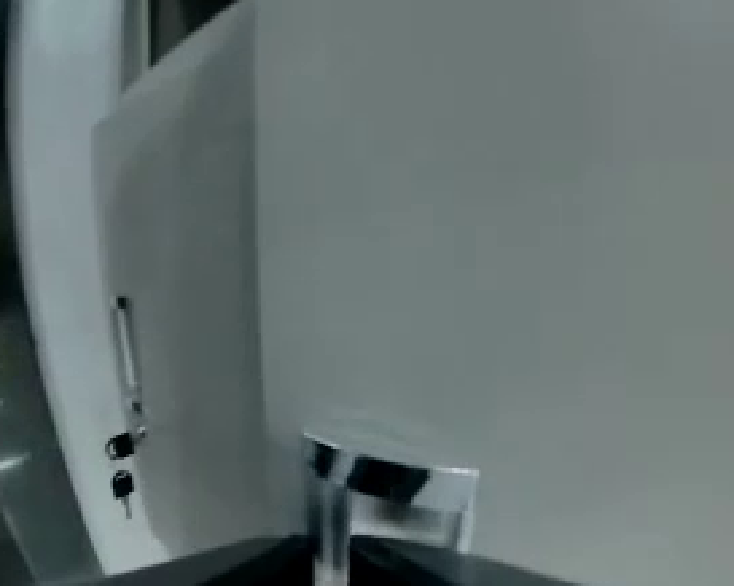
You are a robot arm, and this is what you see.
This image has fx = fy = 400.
Query: What distance is pixel (x=33, y=528) from the camera at?
Result: Its depth is about 313 millimeters.
Query: hey which is further back, pixel (x=194, y=270) or pixel (x=22, y=291)
Result: Probably pixel (x=22, y=291).
Query: which is deeper pixel (x=68, y=259) or pixel (x=149, y=135)
Result: Pixel (x=68, y=259), by depth.
Query: Depth reading at pixel (x=76, y=307)?
Result: Roughly 337 millimeters from the viewpoint.
Query: Could you estimate how far pixel (x=38, y=530) is from the camera?
Result: It's roughly 317 millimeters from the lens.
Query: How far off is pixel (x=149, y=135) from pixel (x=68, y=259)?
Result: Somewhere around 155 millimeters.
Query: I'd like to know the distance between pixel (x=194, y=270) and pixel (x=22, y=291).
Result: I'd say 217 millimeters.
